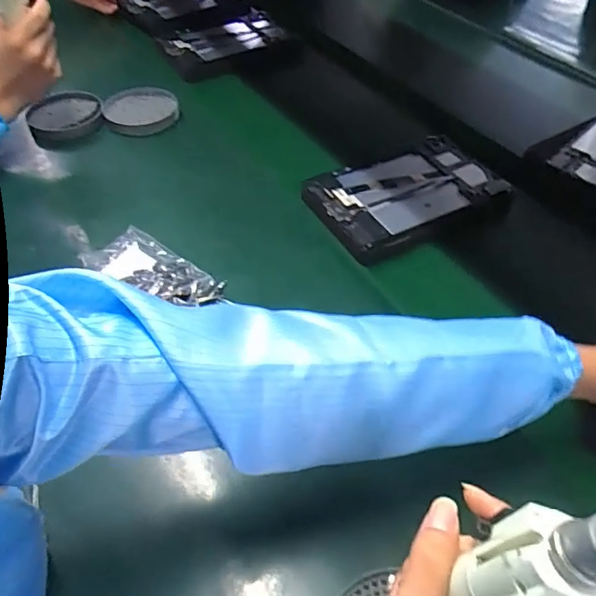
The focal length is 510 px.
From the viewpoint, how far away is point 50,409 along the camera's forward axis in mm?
247

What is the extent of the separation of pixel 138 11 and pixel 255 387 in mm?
1093

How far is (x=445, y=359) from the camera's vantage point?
0.311m

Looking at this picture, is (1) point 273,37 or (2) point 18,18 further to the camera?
(1) point 273,37

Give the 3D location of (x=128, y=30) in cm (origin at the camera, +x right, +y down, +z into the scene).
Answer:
(-36.3, -57.5, 109.3)

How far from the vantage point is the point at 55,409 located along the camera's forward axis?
248 mm

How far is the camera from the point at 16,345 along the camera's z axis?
0.232m

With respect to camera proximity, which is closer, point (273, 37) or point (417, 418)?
point (417, 418)

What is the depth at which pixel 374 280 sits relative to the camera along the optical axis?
606mm

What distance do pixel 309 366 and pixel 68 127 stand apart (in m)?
0.677

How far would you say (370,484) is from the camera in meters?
0.436

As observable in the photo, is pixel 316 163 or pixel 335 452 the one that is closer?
pixel 335 452

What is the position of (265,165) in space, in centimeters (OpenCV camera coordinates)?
(-4.9, -19.9, 76.3)

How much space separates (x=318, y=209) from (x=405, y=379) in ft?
1.287

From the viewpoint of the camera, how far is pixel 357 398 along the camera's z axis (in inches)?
11.61

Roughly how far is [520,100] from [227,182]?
2.011 feet

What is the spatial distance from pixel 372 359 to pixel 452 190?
44.0cm

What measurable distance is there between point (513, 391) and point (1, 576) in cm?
31.8

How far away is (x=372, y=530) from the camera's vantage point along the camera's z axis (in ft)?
1.365

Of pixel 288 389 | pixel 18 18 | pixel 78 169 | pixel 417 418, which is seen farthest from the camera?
pixel 78 169

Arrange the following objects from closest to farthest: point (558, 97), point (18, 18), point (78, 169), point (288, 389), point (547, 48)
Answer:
1. point (288, 389)
2. point (18, 18)
3. point (78, 169)
4. point (558, 97)
5. point (547, 48)

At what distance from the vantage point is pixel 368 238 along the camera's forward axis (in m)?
0.600

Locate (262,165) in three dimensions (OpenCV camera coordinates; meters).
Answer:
(-0.053, -0.198, 0.761)
